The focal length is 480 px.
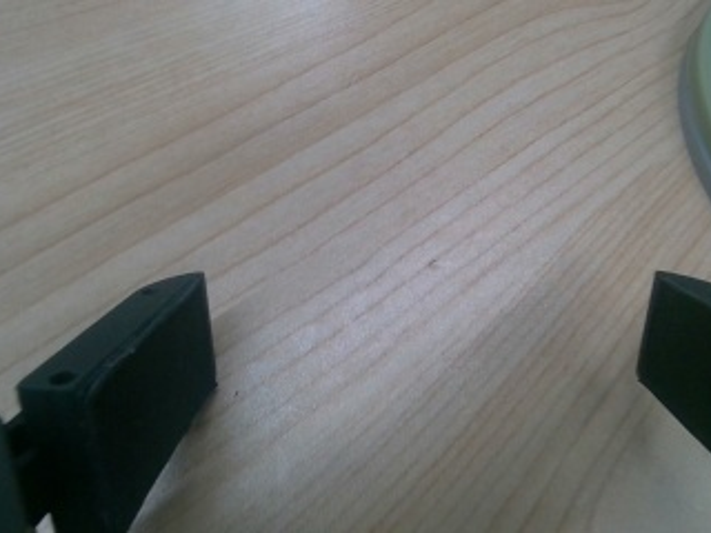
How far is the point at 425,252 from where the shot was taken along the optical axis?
114 millimetres

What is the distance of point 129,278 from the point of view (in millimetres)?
108

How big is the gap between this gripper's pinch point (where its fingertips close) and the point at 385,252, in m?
0.013

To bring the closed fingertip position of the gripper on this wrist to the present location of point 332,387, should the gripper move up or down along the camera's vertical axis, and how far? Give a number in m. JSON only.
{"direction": "down", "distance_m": 0.017}

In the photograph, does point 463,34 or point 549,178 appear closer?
point 549,178

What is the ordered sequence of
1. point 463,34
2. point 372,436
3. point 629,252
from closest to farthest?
point 372,436 → point 629,252 → point 463,34

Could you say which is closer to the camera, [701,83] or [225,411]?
[225,411]

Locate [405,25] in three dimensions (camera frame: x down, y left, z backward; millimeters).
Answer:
(-74, -15, -147)

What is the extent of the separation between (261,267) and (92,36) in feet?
0.289

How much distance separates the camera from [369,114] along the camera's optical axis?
131mm

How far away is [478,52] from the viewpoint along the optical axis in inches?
5.67

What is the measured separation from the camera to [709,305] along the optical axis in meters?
0.071

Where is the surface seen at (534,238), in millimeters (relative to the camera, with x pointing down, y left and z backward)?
(-7, -44, -117)

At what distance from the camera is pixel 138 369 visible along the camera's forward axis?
0.066 m

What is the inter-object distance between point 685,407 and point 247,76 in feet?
0.419

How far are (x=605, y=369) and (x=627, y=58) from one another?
0.336 ft

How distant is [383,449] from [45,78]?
128 millimetres

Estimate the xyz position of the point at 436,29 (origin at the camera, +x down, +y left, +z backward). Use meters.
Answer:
(-0.073, -0.025, -0.147)

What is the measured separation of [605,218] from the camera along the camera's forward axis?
12.1cm

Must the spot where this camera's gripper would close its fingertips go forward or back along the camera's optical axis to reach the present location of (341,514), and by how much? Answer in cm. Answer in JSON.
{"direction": "back", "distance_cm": 2.3}

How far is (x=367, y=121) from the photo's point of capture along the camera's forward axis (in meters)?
0.130

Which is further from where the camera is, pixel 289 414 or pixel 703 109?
pixel 703 109

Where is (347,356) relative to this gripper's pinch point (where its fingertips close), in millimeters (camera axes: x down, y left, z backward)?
(12, 16, 10)

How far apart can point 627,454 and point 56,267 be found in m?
0.128

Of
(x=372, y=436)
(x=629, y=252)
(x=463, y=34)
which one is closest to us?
(x=372, y=436)

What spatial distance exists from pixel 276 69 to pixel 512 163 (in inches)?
2.77

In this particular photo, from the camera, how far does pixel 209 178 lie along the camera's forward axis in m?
0.120
